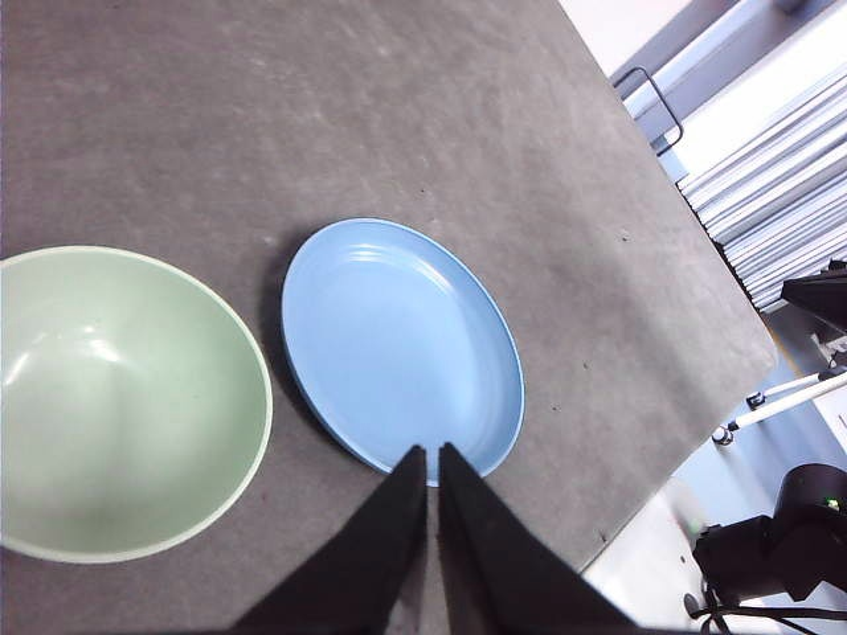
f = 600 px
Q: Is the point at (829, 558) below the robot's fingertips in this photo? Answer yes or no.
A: yes
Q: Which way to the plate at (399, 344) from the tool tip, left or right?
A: left
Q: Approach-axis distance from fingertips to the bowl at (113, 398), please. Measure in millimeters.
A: 158 mm
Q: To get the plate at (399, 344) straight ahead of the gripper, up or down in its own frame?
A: down
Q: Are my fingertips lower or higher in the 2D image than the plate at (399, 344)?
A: lower
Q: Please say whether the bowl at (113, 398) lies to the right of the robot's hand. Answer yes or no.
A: no
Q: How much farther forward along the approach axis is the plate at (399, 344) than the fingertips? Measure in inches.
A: 11.3 in
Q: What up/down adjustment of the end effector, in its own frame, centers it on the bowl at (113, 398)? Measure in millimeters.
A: down by 70 mm
